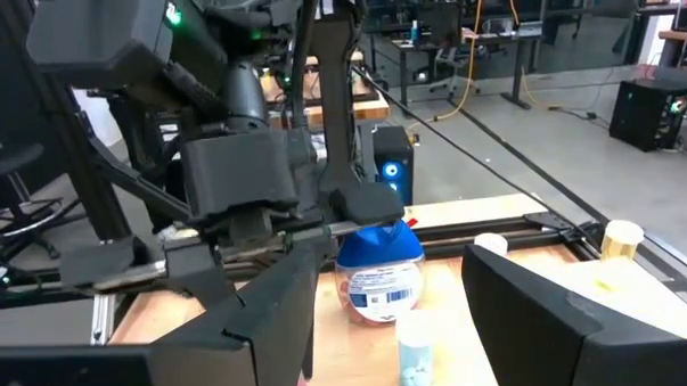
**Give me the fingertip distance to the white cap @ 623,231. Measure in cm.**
roughly 29.9 cm

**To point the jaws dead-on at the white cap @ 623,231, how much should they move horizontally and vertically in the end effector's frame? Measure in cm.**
21.5 cm right, 8.0 cm down

